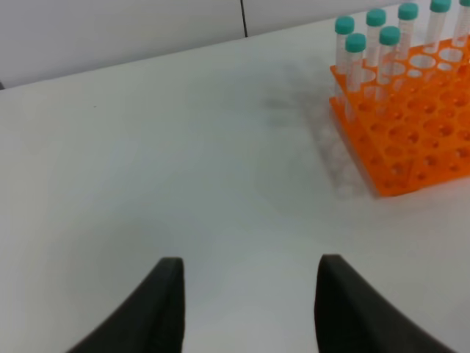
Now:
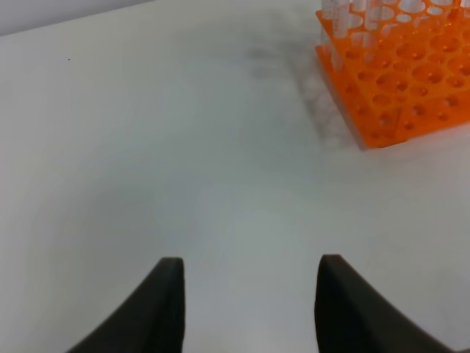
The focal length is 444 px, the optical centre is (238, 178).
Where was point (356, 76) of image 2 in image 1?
[368, 128]
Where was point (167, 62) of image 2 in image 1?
[188, 110]
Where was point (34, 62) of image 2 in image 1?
[63, 107]
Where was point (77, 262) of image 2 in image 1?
[94, 301]
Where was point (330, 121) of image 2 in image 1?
[343, 169]
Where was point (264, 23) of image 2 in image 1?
[281, 75]
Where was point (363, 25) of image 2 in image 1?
[375, 79]
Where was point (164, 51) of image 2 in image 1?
[185, 99]
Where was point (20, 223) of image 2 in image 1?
[42, 261]
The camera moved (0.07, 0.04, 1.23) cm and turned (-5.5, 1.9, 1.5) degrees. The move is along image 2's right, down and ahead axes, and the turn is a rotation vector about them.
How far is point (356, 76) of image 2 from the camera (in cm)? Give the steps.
Same point in image 1: (368, 128)
Lens distortion: small
With the camera's turn undone = (368, 128) rotated by (5.5, -1.9, -1.5) degrees = (352, 82)
Shift in y = 82 - 76 = 6 px, too small to triangulate
Estimated depth: about 35.5 cm
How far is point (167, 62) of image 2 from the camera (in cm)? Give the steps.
Same point in image 1: (188, 110)
Lens distortion: small
With the camera's turn undone = (188, 110) rotated by (5.5, -1.9, -1.5) degrees = (170, 67)
Shift in y = 67 - 62 = 5 px, too small to triangulate
Estimated depth: about 48.7 cm
